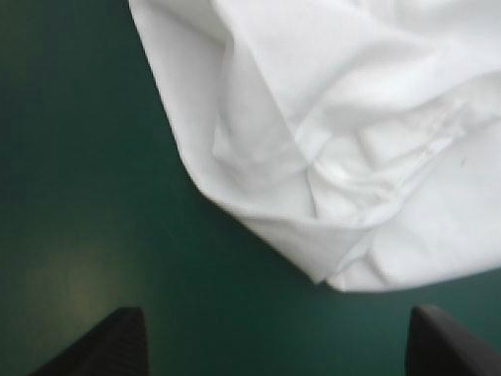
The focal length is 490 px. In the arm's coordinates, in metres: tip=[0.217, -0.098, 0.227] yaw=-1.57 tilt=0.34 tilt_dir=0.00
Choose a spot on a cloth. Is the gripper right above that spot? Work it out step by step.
Cloth: pixel (402, 143)
Where the gripper would land: (277, 264)
Offset right in the picture ≈ 0.069 m
Offset up in the picture ≈ 0.063 m
Picture right, in the arm's axes = (cos(yaw), sin(yaw)) = (cos(-1.57), sin(-1.57)) = (0.001, -1.000)
Picture up, in the arm's axes = (-sin(yaw), cos(yaw)) = (1.000, 0.001)
Move = offset right * picture right + offset up * picture up = 0.069 * (0.001, -1.000) + 0.063 * (1.000, 0.001) = (0.063, -0.069) m
Goal = tip + move = (0.217, -0.098) + (0.063, -0.069) = (0.280, -0.167) m
Distance to move = sqrt(0.063^2 + (-0.069)^2) = 0.093 m
Lined up (within 0.02 m)? 0.093 >= 0.02, so no
